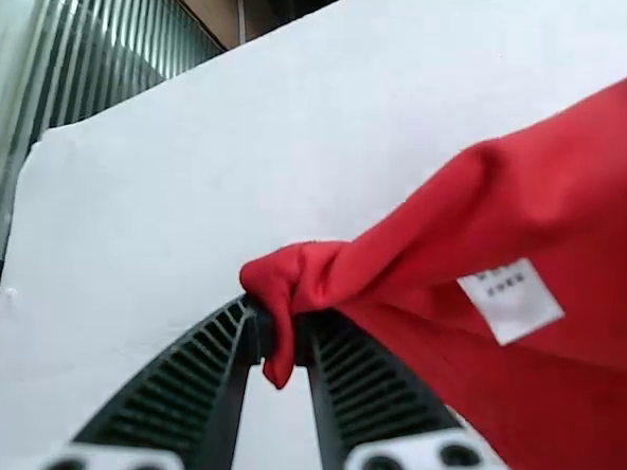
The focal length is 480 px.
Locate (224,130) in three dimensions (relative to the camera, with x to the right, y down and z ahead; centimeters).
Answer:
(-8.9, -10.4, 47.6)

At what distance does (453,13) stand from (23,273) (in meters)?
0.504

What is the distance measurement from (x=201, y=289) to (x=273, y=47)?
262 millimetres

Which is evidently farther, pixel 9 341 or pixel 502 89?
pixel 9 341

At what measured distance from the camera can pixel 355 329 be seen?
0.113 m

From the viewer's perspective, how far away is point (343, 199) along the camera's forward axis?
38.5cm

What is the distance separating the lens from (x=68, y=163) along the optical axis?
56.2cm

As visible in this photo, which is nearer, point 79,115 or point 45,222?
point 45,222

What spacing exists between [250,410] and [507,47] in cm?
34.0

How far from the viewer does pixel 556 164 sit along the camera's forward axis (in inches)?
4.76

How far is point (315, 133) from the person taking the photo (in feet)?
1.397

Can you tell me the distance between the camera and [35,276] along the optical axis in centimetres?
50.5

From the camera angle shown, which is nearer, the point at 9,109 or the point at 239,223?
the point at 239,223

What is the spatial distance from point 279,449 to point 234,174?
0.241 metres

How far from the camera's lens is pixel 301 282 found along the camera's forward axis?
12.2 centimetres

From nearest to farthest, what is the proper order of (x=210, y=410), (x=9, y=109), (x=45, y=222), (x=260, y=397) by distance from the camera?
(x=210, y=410), (x=260, y=397), (x=45, y=222), (x=9, y=109)

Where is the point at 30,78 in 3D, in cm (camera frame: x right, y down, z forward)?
(-44.2, -24.4, 74.0)

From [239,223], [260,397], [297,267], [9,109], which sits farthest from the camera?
[9,109]

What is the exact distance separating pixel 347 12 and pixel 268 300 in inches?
16.61

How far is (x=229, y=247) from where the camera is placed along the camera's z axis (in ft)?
1.356

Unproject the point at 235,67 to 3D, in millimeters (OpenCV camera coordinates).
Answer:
(-83, -178, 507)

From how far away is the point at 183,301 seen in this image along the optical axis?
1.347ft

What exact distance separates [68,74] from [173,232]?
21.90 inches
